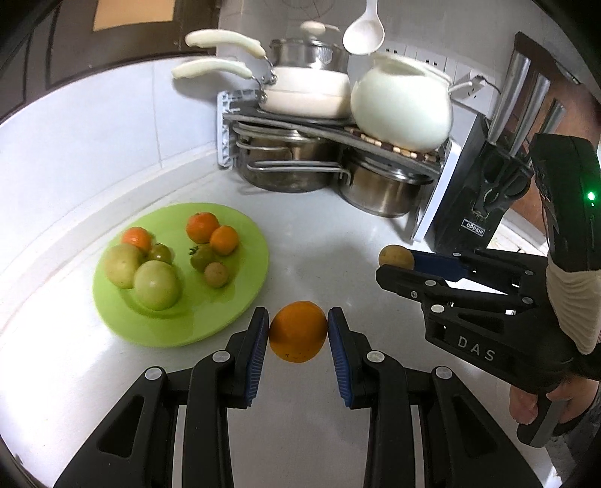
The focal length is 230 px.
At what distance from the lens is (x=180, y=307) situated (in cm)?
20.9

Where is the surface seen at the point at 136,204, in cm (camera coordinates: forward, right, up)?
(31.6, -27.4, 8.5)

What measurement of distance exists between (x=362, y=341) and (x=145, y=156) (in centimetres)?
40.9

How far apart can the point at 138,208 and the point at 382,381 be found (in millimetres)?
416

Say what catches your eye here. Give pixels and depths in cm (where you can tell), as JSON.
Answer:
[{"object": "black knife block", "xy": [456, 210], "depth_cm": 28.0}, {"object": "white tiled wall", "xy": [94, 124]}, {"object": "white ceramic pot", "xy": [402, 109], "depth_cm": 22.3}, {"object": "green plate", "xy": [248, 297], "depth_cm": 21.5}]

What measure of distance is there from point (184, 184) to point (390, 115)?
0.37 m

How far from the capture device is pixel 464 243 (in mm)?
291

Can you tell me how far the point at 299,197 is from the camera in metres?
0.40

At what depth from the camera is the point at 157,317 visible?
0.19 meters

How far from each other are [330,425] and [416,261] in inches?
5.98

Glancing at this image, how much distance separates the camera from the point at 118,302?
188 mm

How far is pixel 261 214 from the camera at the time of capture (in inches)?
13.63

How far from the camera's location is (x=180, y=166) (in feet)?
1.19

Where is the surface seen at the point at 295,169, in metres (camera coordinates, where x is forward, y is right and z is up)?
(0.323, -0.004, 0.124)

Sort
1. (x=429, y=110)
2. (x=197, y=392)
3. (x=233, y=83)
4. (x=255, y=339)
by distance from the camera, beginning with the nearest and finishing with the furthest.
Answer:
(x=197, y=392) < (x=255, y=339) < (x=429, y=110) < (x=233, y=83)

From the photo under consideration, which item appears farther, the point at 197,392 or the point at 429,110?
the point at 429,110

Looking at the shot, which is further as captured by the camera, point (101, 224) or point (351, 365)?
point (101, 224)

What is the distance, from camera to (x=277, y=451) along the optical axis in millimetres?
129
